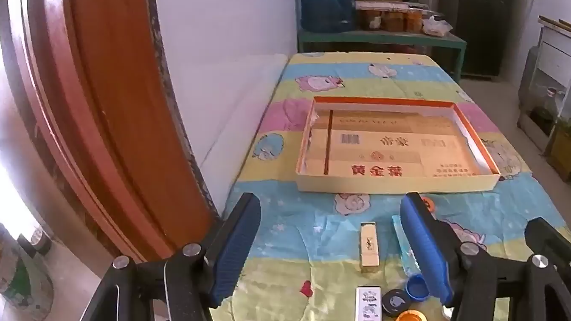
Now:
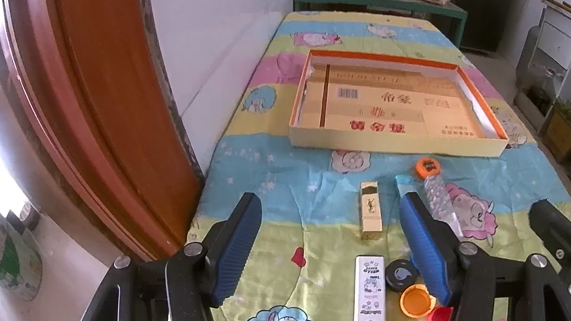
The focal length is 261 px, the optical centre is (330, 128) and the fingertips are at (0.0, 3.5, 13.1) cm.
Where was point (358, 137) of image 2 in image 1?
[359, 181]
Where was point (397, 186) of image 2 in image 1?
[393, 224]
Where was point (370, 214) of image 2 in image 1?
[368, 250]
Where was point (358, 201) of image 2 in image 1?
[358, 239]
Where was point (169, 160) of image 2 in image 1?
[189, 203]
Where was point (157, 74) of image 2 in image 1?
[177, 131]
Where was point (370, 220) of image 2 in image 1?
[368, 256]
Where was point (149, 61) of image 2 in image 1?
[170, 122]
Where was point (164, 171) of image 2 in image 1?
[186, 215]
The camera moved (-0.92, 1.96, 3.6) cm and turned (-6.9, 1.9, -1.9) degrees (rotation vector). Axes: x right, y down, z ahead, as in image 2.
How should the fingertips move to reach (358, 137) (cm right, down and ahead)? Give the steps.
Match in image 1: (359, 181)
Lens distortion: too large to triangulate
Depth: about 30.6 cm
Right of the camera = (x - centre x) * depth / focal length = (358 - 330) * 30.6 / 261 = 3.3 cm
Down from the camera = (y - centre y) * depth / focal length = (137 - 128) * 30.6 / 261 = 1.1 cm
Offset = (right, down, depth) - fingertips = (3.3, 1.1, 30.6) - (0.0, 3.5, 13.1) = (3.3, -2.4, 17.5) cm
Is that point where the fingertips would close? no
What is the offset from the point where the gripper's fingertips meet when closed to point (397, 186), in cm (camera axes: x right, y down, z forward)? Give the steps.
Match in image 1: (393, 224)
Lens distortion: too large to triangulate
Depth: about 27.4 cm
Right of the camera: about 7.3 cm
Down from the camera: about 6.3 cm
Offset = (right, down, depth) - fingertips = (7.3, 6.3, 27.4) - (0.0, 3.5, 13.1) = (7.3, 2.8, 14.3) cm
Is that point where the fingertips would close? no
